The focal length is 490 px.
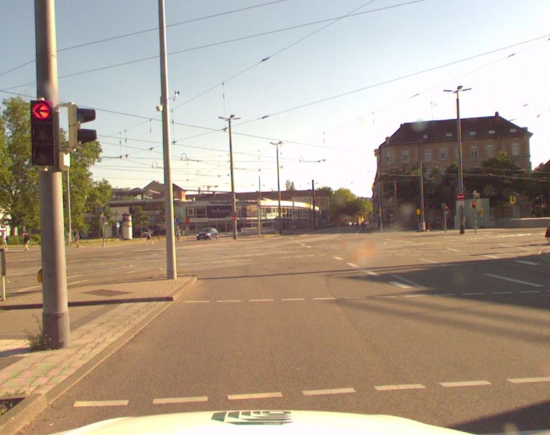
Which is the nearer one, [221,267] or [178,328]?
[178,328]

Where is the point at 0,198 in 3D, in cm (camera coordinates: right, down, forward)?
(-3506, -245, 5970)

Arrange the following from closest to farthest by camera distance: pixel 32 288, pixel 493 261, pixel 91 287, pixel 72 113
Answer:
pixel 72 113 < pixel 91 287 < pixel 32 288 < pixel 493 261

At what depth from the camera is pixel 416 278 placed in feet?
47.2

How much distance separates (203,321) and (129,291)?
380 centimetres

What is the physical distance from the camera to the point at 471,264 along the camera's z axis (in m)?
18.5

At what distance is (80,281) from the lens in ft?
47.4

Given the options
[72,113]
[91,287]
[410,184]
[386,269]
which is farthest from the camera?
[410,184]

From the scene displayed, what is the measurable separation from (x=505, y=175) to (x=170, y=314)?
78.8 m

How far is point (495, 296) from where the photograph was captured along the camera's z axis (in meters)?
10.8

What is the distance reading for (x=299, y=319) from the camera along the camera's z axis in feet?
26.7

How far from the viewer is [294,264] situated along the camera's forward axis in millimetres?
19189

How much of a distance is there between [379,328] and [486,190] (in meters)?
79.0

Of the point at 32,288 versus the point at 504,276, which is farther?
the point at 504,276

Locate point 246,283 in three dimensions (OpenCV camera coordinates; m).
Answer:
(-0.85, 1.82, 13.59)

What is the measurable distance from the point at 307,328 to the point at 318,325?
0.35m

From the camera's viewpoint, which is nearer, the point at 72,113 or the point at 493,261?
the point at 72,113

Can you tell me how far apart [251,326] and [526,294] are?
22.6ft

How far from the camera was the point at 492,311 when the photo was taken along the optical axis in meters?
8.92

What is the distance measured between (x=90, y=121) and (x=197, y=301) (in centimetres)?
492

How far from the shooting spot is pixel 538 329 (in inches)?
291

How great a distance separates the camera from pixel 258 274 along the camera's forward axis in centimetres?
1591

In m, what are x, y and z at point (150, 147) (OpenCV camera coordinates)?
(-6.18, -3.37, 23.51)
